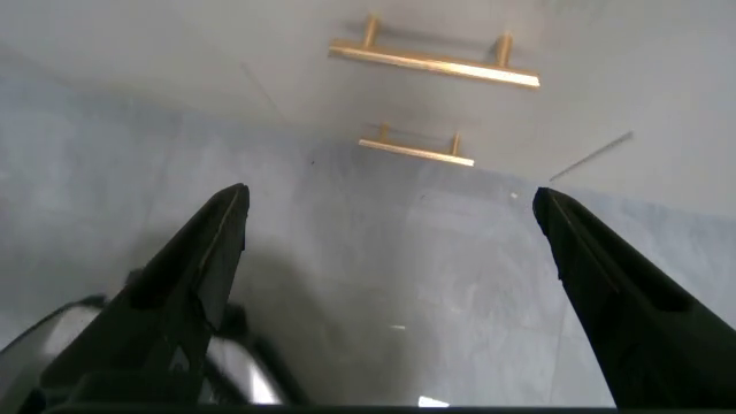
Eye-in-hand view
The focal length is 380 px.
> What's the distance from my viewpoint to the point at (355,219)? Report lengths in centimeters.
The depth is 67 cm.
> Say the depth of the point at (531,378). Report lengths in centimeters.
60 cm or so.
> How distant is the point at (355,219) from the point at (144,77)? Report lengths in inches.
They're about 15 in apart.
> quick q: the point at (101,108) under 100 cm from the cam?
Yes.
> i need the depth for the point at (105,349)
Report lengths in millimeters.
The depth is 70 mm.
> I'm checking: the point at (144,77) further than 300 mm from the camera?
Yes.
